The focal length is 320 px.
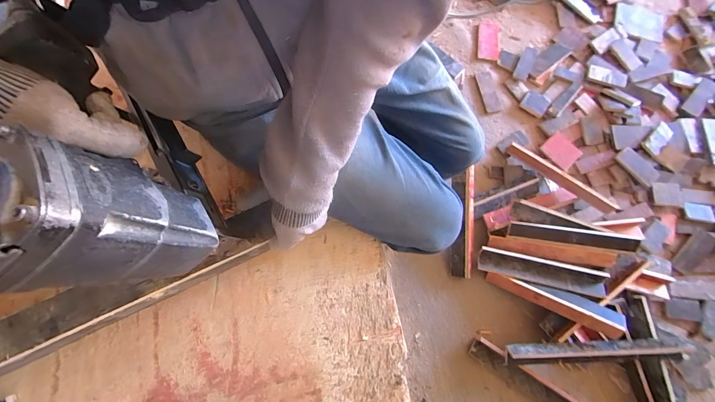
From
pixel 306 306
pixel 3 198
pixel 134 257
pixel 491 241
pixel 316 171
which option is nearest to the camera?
pixel 3 198

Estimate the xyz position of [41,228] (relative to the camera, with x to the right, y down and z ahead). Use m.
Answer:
(-0.154, 0.013, 0.154)

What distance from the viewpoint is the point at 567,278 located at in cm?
96.7

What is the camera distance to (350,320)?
0.431 m

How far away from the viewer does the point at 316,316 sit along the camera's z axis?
43.0cm

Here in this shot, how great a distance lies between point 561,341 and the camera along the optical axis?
94.1cm

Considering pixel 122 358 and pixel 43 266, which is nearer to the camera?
pixel 43 266

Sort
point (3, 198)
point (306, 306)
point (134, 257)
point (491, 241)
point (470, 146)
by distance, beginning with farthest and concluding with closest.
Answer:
point (491, 241)
point (470, 146)
point (306, 306)
point (134, 257)
point (3, 198)

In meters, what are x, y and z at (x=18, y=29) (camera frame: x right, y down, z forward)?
(-0.287, -0.145, 0.268)

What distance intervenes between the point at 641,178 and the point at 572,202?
0.234m

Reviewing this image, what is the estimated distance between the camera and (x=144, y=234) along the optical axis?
21.3 centimetres

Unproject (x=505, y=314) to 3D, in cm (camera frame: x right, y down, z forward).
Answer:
(47.4, 36.5, 101.1)

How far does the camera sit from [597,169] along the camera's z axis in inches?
43.54

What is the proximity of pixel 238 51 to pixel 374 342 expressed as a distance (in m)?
0.383

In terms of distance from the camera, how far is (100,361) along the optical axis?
411 mm

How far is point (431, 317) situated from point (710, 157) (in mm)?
1070

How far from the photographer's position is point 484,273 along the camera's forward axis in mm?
1052

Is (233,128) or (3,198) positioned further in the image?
(233,128)

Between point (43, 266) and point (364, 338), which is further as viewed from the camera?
point (364, 338)

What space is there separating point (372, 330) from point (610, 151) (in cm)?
113.5

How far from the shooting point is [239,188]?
0.474 meters

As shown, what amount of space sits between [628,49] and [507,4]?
1.611 feet

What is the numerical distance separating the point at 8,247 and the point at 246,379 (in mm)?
328
